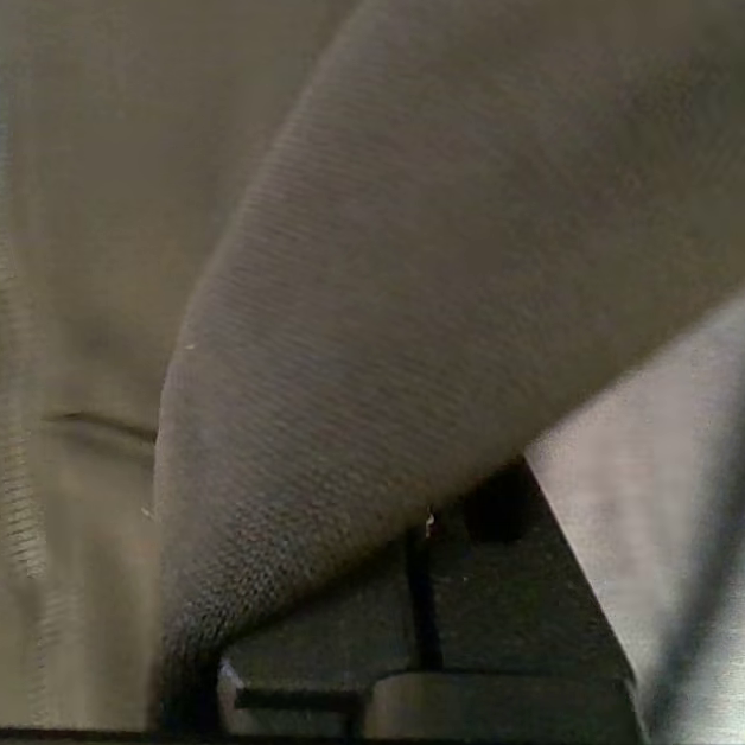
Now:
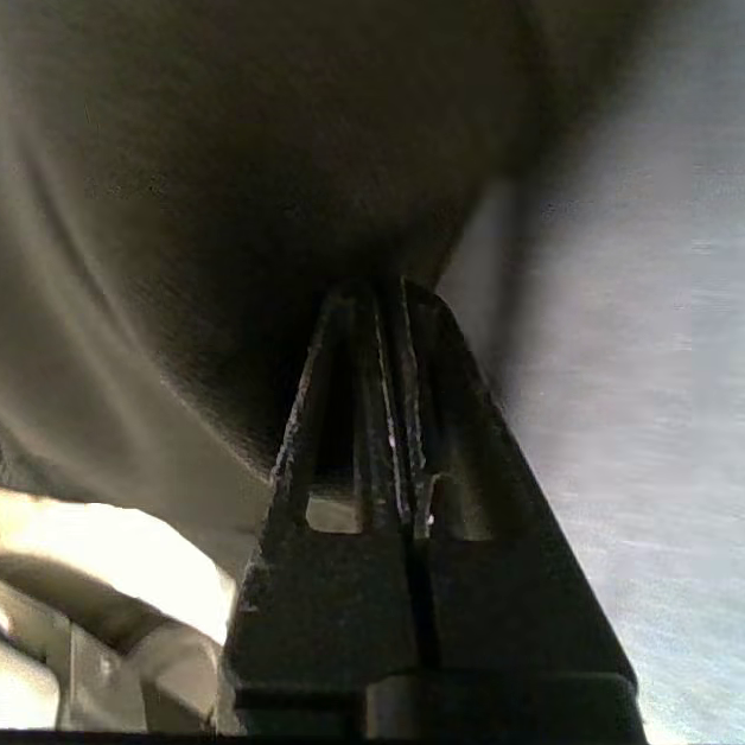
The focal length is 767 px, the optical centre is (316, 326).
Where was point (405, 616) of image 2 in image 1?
on the gripper
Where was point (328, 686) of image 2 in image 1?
on the gripper
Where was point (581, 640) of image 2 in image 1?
on the gripper
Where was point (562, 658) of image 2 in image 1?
on the gripper
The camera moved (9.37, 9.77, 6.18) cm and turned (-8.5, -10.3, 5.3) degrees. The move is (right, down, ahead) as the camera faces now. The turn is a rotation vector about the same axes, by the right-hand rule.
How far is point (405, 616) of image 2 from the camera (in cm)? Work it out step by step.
Match in image 1: it moves with the camera, so can't triangulate
Estimated depth ≈ 7.2 cm
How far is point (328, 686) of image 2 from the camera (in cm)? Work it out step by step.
Match in image 1: it moves with the camera, so can't triangulate
Estimated depth ≈ 6.5 cm
